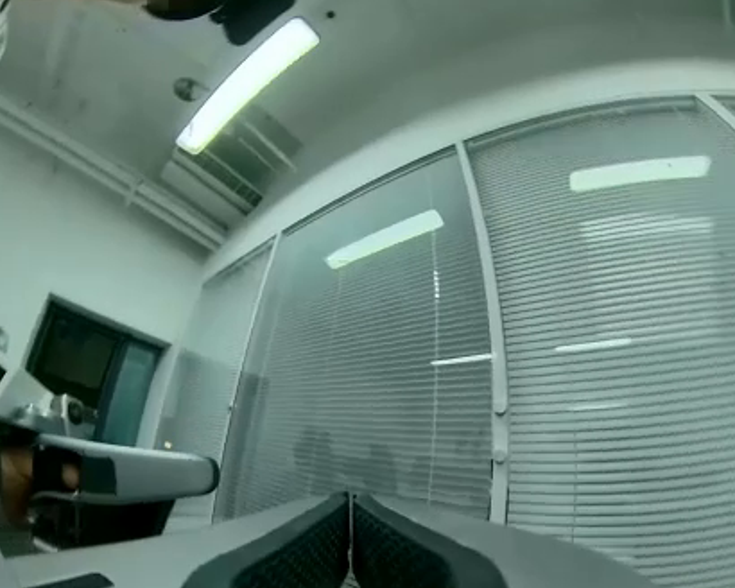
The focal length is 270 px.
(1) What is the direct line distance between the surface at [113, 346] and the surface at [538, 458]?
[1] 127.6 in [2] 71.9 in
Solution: 1
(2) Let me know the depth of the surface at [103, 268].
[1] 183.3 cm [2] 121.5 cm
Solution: 1
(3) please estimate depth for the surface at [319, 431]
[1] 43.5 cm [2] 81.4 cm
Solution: 2
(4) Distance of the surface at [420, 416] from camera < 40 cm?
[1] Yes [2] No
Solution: 2
